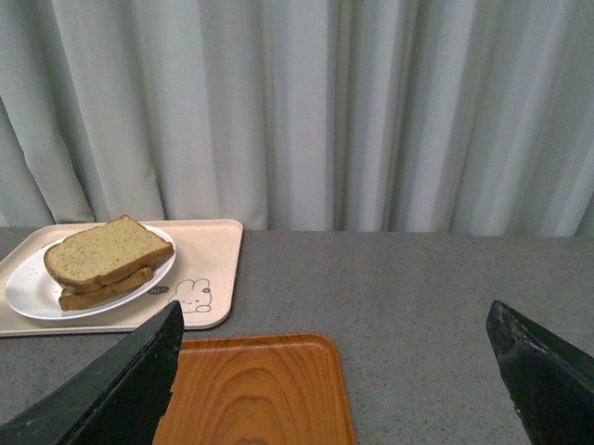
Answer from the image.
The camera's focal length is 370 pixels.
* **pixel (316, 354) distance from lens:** 0.437 metres
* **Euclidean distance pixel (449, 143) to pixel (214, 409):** 0.528 metres
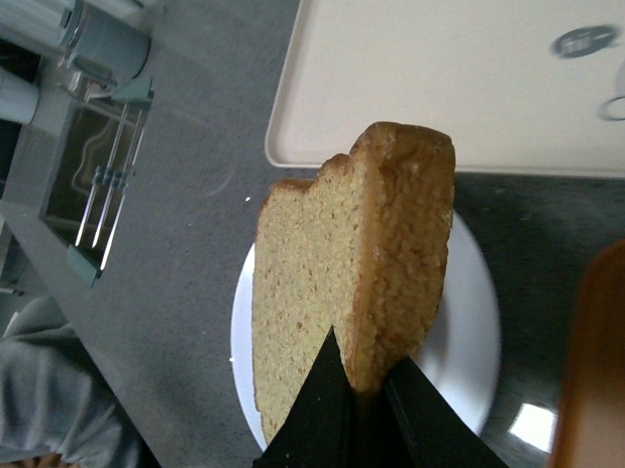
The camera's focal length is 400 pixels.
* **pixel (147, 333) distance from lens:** 0.530 metres
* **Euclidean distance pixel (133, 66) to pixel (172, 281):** 0.482 metres
